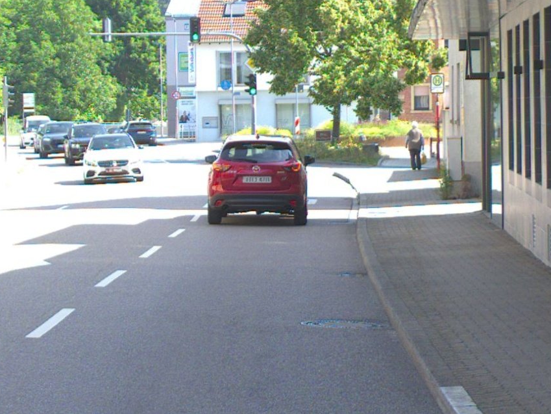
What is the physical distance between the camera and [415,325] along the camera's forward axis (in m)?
18.6

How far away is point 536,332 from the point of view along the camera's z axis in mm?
17026

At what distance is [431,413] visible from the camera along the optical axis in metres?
13.2

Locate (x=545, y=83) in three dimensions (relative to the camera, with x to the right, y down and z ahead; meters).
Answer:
(3.44, -1.56, 28.36)

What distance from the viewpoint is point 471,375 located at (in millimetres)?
14448

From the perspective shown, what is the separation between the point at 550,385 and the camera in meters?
13.6

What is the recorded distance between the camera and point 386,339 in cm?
1808

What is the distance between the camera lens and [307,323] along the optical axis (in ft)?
64.1

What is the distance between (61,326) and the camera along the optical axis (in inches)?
741

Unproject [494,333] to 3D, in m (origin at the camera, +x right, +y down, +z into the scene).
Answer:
(1.71, 0.97, 17.35)

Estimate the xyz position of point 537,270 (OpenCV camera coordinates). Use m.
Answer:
(2.86, 0.68, 24.32)

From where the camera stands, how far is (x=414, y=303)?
20784mm
